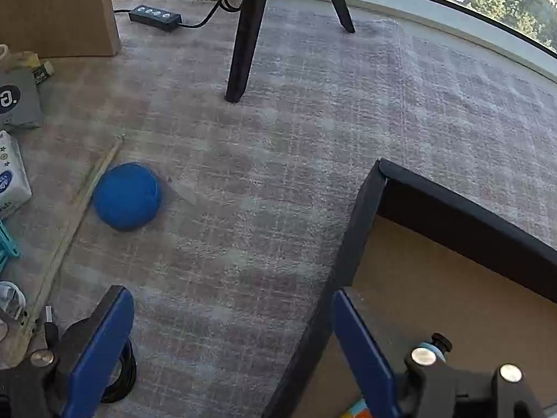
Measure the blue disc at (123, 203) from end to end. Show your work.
True size ≈ 5.0 cm
Edges: (112, 227), (143, 165)
Size in pixels = √((143 - 112)² + (227 - 165)²) = 69 px
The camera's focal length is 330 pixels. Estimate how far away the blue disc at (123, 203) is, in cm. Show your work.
Distance from the camera = focal length × true size / size in pixels = 330 × 5.0 / 69 = 23.9 cm
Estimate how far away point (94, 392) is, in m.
0.073
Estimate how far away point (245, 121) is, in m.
0.263
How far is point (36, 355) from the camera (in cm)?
7.0
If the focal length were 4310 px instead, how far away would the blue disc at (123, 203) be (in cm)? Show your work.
Distance from the camera = focal length × true size / size in pixels = 4310 × 5.0 / 69 = 312.3 cm
